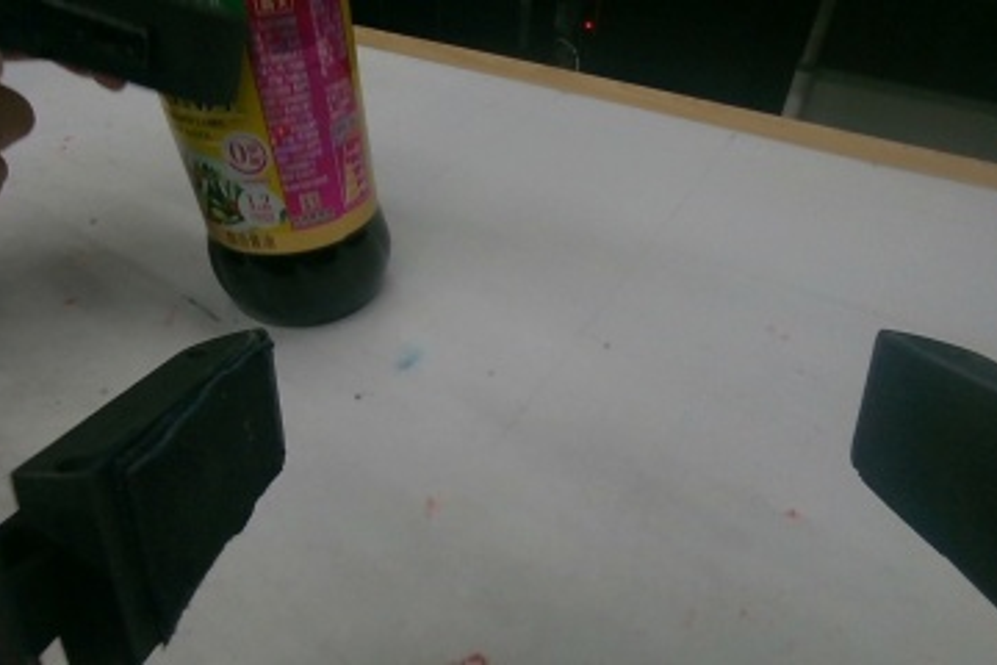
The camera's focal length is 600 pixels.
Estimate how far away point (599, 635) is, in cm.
14.3
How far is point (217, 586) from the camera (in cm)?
14.9
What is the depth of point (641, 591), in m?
0.152
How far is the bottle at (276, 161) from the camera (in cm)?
18.3
